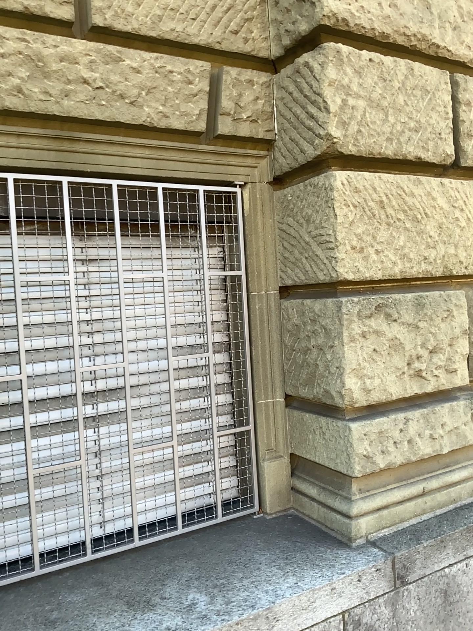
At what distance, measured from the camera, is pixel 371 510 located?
7.11 ft

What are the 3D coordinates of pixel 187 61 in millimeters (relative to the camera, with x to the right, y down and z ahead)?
(-199, -1021, 2160)

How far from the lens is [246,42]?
2.28 metres

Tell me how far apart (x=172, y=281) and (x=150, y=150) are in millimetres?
572

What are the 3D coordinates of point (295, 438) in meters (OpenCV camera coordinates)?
(0.27, 0.59, 2.38)

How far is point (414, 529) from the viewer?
2158 mm

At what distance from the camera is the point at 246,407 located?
2512 mm

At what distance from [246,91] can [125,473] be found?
174cm

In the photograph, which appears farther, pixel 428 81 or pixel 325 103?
pixel 428 81

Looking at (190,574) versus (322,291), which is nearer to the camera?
(190,574)

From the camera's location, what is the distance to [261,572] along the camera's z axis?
1904 mm

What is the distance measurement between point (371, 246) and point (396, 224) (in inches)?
6.7

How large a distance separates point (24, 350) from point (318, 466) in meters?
1.34

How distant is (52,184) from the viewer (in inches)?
80.5

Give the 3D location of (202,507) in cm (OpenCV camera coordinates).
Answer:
(-15, 91, 238)

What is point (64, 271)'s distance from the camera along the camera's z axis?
7.00ft

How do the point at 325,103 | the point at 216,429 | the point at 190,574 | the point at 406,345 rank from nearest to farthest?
the point at 190,574 → the point at 325,103 → the point at 406,345 → the point at 216,429

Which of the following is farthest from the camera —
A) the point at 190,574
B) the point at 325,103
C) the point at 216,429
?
the point at 216,429

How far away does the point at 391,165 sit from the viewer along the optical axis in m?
2.25

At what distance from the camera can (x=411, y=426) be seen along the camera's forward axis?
2201mm

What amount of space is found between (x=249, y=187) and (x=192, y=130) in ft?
1.17

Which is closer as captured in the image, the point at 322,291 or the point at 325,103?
the point at 325,103

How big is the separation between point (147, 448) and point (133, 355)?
425 millimetres
